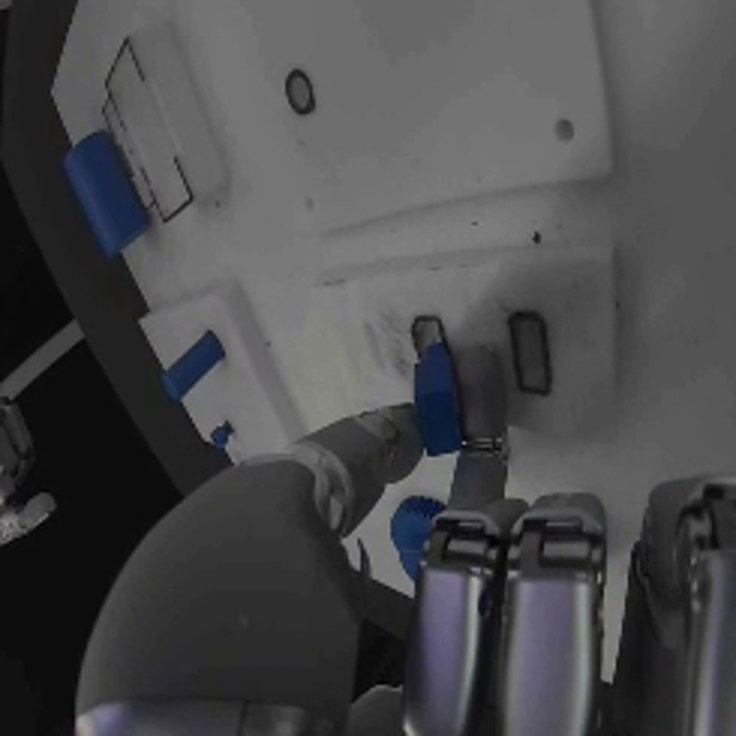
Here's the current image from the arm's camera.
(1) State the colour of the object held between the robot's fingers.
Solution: Blue
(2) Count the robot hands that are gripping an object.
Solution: One
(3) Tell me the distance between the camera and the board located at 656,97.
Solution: 7.3 cm.
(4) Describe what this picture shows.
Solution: A robotic hand with grey and metallic fingers pinches a blue block above a pale board with slots, with other blue pieces set around it.
